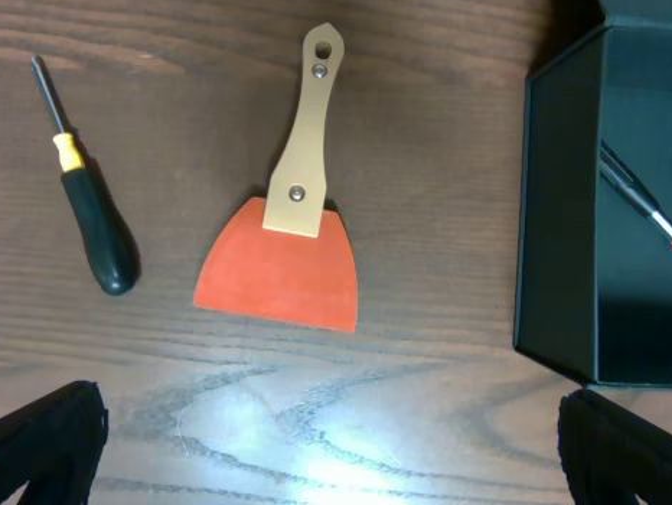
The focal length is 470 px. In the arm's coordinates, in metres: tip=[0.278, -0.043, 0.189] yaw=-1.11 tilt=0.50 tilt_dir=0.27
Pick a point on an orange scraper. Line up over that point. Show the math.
Orange scraper: pixel (279, 274)
Where the gripper would land: (300, 312)
Error right in the picture ≈ -0.013 m
Error up in the picture ≈ 0.022 m
Picture right, in the arm's axes = (cos(yaw), sin(yaw)) = (cos(-1.11), sin(-1.11)) = (0.445, -0.896)
Picture up, in the arm's axes = (-sin(yaw), cos(yaw)) = (0.896, 0.445)
Move = error right · picture right + error up · picture up = -0.013 · (0.445, -0.896) + 0.022 · (0.896, 0.445) = (0.014, 0.021) m
Target = tip + move = (0.278, -0.043) + (0.014, 0.021) = (0.292, -0.022) m
Length of the move = √(0.014² + 0.021²) = 0.025 m
Lined up before the move (within 0.02 m)? 0.025 ≥ 0.02, so no
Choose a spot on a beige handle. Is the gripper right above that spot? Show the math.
Beige handle: pixel (297, 179)
Where the gripper would land: (300, 312)
Error right in the picture ≈ -0.003 m
Error up in the picture ≈ 0.079 m
Picture right, in the arm's axes = (cos(yaw), sin(yaw)) = (cos(-1.11), sin(-1.11)) = (0.445, -0.896)
Picture up, in the arm's axes = (-sin(yaw), cos(yaw)) = (0.896, 0.445)
Move = error right · picture right + error up · picture up = -0.003 · (0.445, -0.896) + 0.079 · (0.896, 0.445) = (0.069, 0.038) m
Target = tip + move = (0.278, -0.043) + (0.069, 0.038) = (0.347, -0.005) m
Length of the move = √(0.069² + 0.038²) = 0.079 m
Lined up (within 0.02 m)? 0.079 ≥ 0.02, so no
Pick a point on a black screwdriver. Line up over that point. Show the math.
Black screwdriver: pixel (105, 235)
Where the gripper would land: (300, 312)
Error right in the picture ≈ -0.112 m
Error up in the picture ≈ 0.044 m
Picture right, in the arm's axes = (cos(yaw), sin(yaw)) = (cos(-1.11), sin(-1.11)) = (0.445, -0.896)
Picture up, in the arm's axes = (-sin(yaw), cos(yaw)) = (0.896, 0.445)
Move = error right · picture right + error up · picture up = -0.112 · (0.445, -0.896) + 0.044 · (0.896, 0.445) = (-0.010, 0.120) m
Target = tip + move = (0.278, -0.043) + (-0.010, 0.120) = (0.268, 0.077) m
Length of the move = √((-0.010)² + 0.120²) = 0.120 m
Lined up before the move (within 0.02 m)? 0.120 ≥ 0.02, so no
